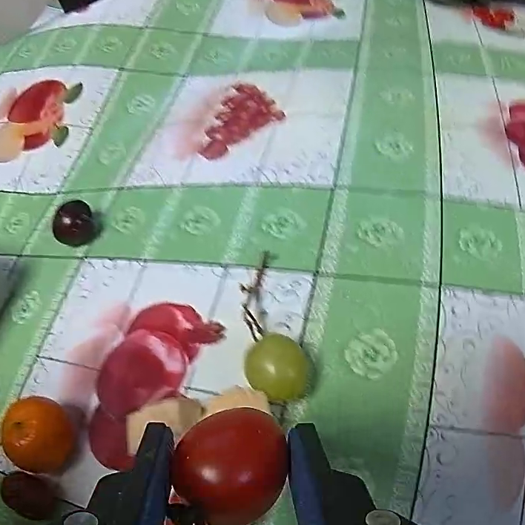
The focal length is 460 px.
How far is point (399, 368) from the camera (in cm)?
18.6
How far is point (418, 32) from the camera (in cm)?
31.7
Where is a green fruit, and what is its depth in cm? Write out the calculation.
Position in the image: (274, 362)
Opposite edges: (251, 347), (306, 387)
Span in pixels = sqrt((306 - 251)^2 + (387 - 347)^2) = 68 px
Physical span ≈ 2.8 cm
Depth = focal length * physical span / span in pixels = 460 * 2.8 / 68 = 18.9 cm
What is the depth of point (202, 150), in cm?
29.2
